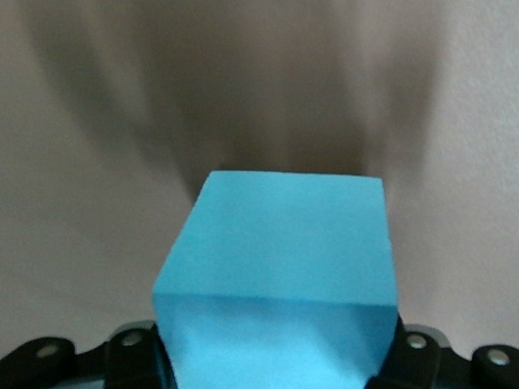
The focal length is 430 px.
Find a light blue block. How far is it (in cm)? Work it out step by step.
Position in the image: (276, 288)
Endpoints: (154, 291), (395, 291)
Apparent span = 395 - 154 = 241 px
Real span: about 5.9 cm
Depth = focal length * real span / apparent span = 430 * 5.9 / 241 = 10.5 cm
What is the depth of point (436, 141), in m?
0.156
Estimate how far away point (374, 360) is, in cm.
11.0
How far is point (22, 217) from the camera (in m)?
0.215
